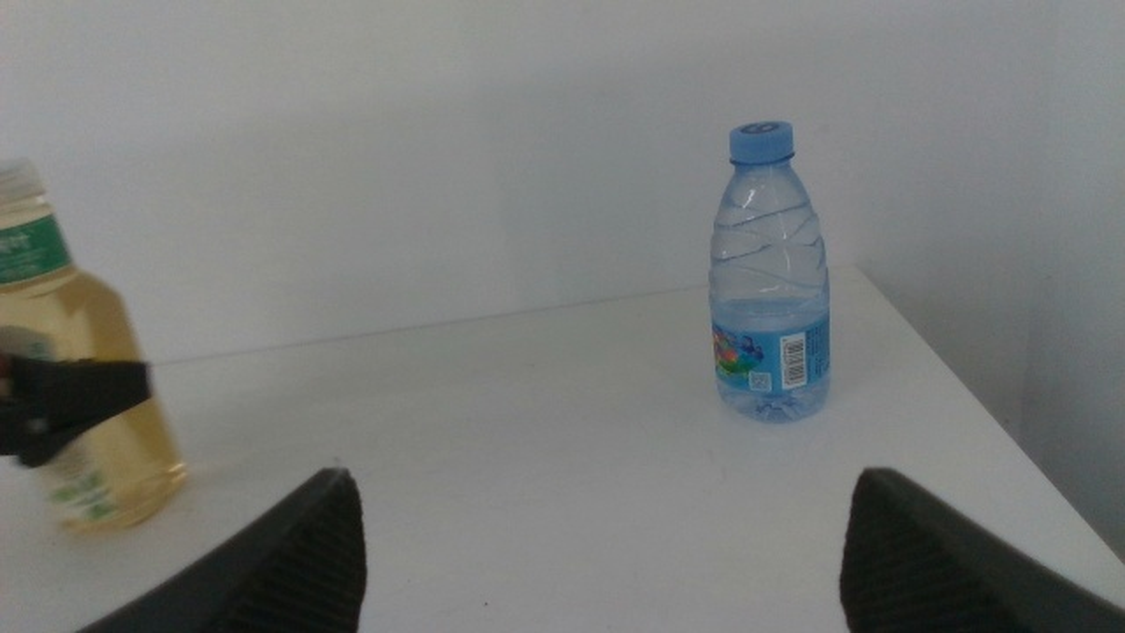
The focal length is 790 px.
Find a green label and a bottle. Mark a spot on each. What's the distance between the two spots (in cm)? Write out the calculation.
Green label: at (32, 247), depth ~ 39.9 cm
Bottle: at (767, 245), depth ~ 40.7 cm
Offset across the image ~ 36.9 cm
Depth offset = 40.7 - 39.9 = 0.8 cm
Straight-line distance = sqrt(offset across the image**2 + depth offset**2) = sqrt(36.9**2 + 0.8**2) = 36.9 cm
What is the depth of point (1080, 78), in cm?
53.2
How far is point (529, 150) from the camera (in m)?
0.593
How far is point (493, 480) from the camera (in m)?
0.445
